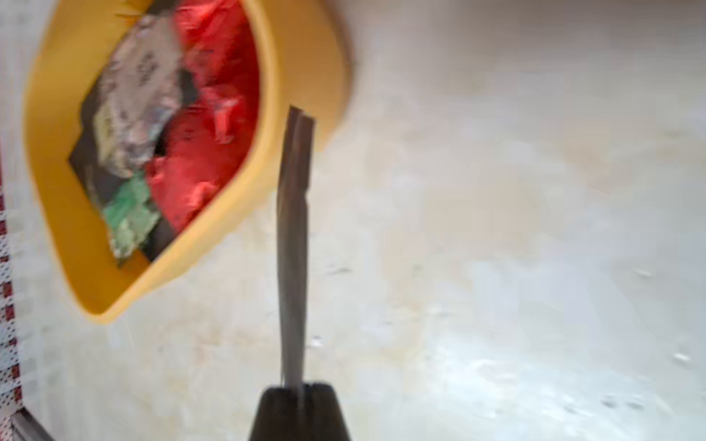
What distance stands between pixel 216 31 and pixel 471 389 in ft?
0.579

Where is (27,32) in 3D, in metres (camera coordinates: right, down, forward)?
(-0.331, -0.177, 0.432)

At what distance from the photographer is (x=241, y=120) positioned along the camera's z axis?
19.0 cm

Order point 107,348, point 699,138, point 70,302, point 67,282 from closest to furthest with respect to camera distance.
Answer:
point 699,138, point 67,282, point 107,348, point 70,302

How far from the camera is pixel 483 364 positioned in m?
0.220

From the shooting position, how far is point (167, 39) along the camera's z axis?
0.739 feet

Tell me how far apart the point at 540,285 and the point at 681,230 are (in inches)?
1.89

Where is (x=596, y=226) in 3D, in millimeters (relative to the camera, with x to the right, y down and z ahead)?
(83, 0, 183)

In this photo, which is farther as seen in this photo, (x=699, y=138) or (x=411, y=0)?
(x=411, y=0)

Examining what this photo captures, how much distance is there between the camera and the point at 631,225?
0.582 feet

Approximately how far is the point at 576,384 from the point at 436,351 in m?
0.055

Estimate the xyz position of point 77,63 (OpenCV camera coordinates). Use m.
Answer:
(-0.190, -0.101, 0.300)

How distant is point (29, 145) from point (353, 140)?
249 millimetres

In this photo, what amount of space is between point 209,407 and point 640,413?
26.0 cm

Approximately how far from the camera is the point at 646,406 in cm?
18.8

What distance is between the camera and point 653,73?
0.535 feet

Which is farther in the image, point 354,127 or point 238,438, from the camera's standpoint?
point 238,438

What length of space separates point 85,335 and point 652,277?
462 millimetres

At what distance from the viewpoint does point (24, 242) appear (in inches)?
20.39

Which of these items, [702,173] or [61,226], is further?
[61,226]

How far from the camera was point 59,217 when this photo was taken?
319 mm

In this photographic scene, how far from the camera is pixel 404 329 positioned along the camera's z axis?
0.784ft

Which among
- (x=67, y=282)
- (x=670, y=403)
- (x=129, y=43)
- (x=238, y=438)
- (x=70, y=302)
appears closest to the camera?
(x=670, y=403)
